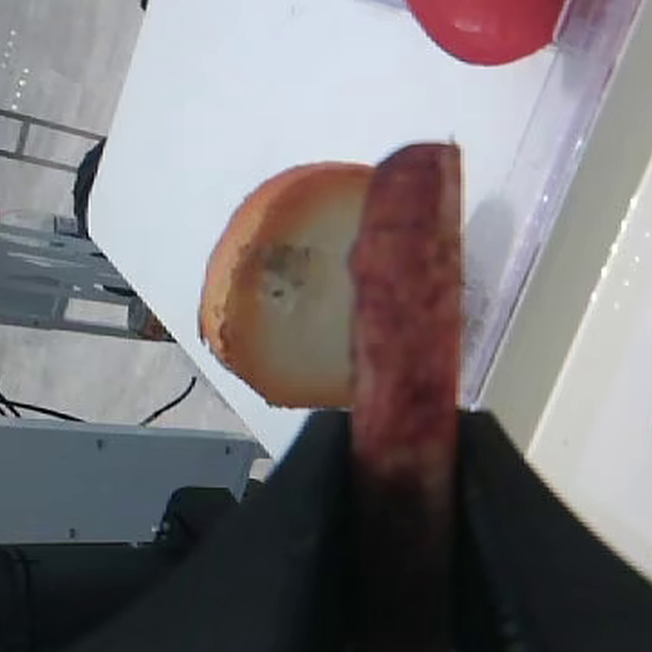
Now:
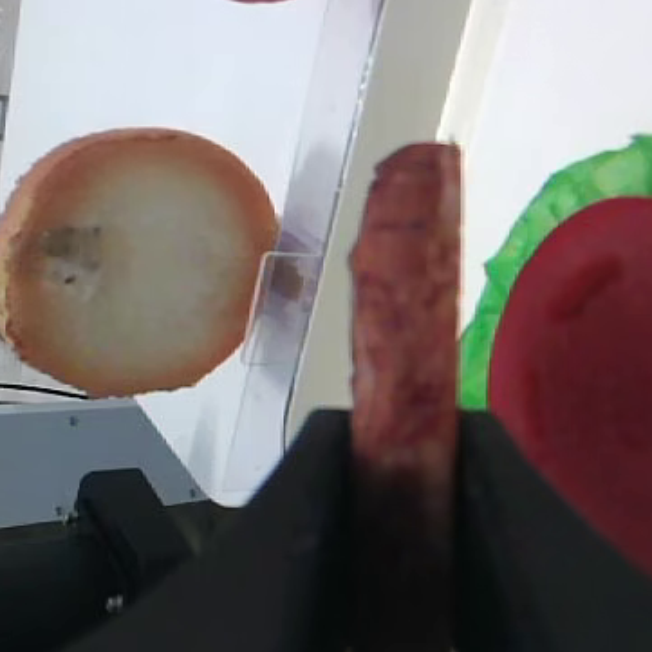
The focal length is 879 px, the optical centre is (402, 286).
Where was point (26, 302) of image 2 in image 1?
[240, 308]
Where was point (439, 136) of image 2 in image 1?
[632, 202]
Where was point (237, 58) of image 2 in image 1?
[398, 112]
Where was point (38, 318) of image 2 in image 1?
[247, 325]
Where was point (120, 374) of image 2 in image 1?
[298, 387]
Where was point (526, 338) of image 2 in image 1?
out of view
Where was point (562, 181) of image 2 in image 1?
out of view
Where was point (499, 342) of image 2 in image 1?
out of view
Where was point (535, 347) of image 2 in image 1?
out of view
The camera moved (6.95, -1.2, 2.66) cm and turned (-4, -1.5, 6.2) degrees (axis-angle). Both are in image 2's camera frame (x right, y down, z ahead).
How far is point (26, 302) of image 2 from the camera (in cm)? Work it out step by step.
Match in image 1: (240, 308)
Lens distortion: small
Corrected for the turn = (240, 308) rotated by (4, 1.5, -6.2) degrees = (264, 263)
Parallax in x = 264 − 26 = 238 px
Pixels from centre = 264 − 402 = -138 px
Depth = (focal length × move right − pixels from centre × move ahead) ÷ parallax = (879 × 6.95 − (-138) × 2.66) ÷ 238 = (6109.05 − (-367.08)) ÷ 238 = 6476.13 ÷ 238 = 27.2 cm
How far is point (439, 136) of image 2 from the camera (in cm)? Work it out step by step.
Match in image 1: (632, 202)
Lens distortion: small
Corrected for the turn = (632, 202) rotated by (4, 1.5, -6.2) degrees = (645, 113)
Parallax in x = 645 − 439 = 206 px
Pixels from centre = 645 − 402 = 243 px
Depth = (focal length × move right − pixels from centre × move ahead) ÷ parallax = (879 × 6.95 − 243 × 2.66) ÷ 206 = (6109.05 − 646.38) ÷ 206 = 5462.67 ÷ 206 = 26.5 cm
